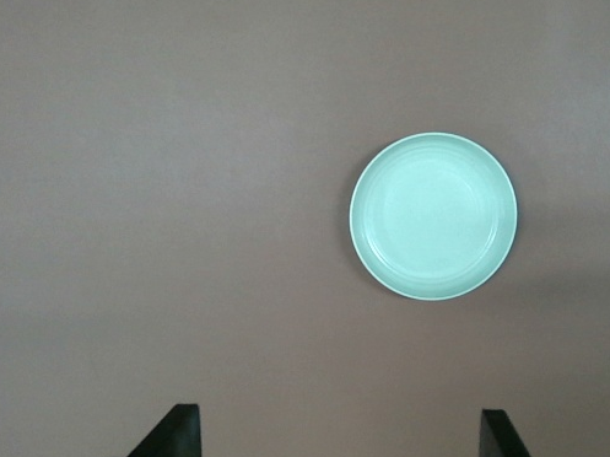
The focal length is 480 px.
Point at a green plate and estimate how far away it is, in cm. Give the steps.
Location: (433, 204)
Endpoints: (350, 216), (517, 216)
Size in the image = 517 - 350 = 167 px
Real size ≈ 19.9 cm
Depth = focal length · real size / size in the image = 480 · 19.9 / 167 = 57.2 cm
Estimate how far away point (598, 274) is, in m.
0.603
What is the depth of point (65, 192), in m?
0.585
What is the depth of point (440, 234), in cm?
59.0
